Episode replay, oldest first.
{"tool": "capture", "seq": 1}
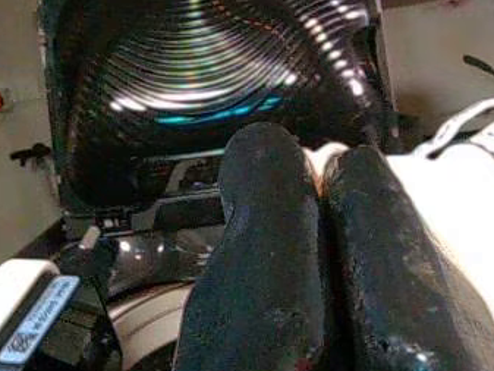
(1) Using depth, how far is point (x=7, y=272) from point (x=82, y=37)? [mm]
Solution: 665 millimetres
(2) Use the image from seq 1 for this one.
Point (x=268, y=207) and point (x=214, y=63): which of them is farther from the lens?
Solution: Point (x=214, y=63)
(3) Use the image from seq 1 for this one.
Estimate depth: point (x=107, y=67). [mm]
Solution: 782 millimetres
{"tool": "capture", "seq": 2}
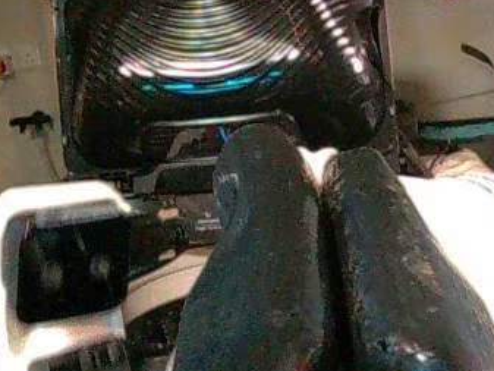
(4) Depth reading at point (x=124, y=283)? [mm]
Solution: 225 millimetres
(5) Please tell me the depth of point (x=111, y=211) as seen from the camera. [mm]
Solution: 216 millimetres
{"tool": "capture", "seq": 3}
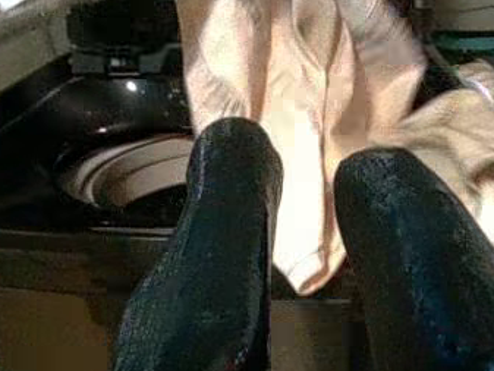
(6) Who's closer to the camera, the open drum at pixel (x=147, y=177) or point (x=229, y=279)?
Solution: Point (x=229, y=279)
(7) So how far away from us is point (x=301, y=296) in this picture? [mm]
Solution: 446 millimetres
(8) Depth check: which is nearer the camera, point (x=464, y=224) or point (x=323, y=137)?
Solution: Point (x=464, y=224)
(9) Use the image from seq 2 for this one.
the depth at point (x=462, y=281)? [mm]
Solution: 65 millimetres
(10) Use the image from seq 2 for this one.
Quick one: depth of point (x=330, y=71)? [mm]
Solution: 763 millimetres
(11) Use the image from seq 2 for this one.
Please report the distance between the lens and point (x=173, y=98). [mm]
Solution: 796 millimetres
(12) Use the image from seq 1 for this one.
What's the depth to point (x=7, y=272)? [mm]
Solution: 181 millimetres
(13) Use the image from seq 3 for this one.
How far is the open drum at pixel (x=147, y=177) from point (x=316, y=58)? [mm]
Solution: 481 millimetres
